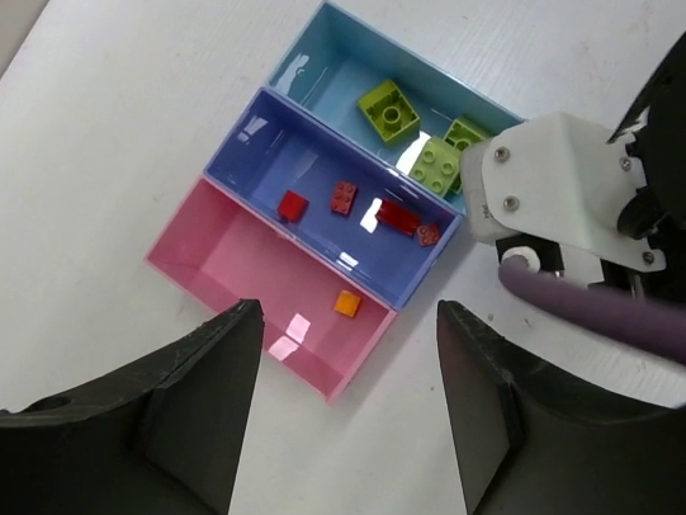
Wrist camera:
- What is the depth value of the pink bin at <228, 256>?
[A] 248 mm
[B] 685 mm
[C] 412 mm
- C
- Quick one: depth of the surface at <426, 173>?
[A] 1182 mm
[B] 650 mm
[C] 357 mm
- C
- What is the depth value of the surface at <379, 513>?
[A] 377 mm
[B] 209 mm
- A
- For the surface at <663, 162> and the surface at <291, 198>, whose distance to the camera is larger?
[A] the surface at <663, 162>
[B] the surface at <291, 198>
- B
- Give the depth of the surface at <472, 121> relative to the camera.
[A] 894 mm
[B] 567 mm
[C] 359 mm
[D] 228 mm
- C
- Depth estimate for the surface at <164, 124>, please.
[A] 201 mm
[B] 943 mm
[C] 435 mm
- C
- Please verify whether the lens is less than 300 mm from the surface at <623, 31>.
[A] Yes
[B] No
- B
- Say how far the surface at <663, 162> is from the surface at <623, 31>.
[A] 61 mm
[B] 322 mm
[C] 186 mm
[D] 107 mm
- B
